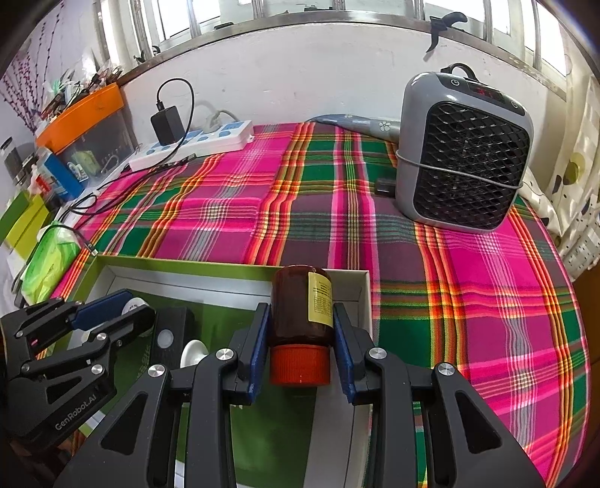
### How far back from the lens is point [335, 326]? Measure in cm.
It's roughly 9.8 cm from the lens.

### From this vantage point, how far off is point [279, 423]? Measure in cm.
I'd say 10.3 cm.

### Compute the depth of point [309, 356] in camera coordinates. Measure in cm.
Point [309, 356] sits about 9.1 cm away.

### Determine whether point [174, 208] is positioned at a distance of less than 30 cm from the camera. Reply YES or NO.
YES

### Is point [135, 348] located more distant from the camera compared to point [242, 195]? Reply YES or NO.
NO

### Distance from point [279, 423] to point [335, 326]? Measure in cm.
roughly 6.9 cm

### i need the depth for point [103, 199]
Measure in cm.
Somewhere near 30.9 cm.

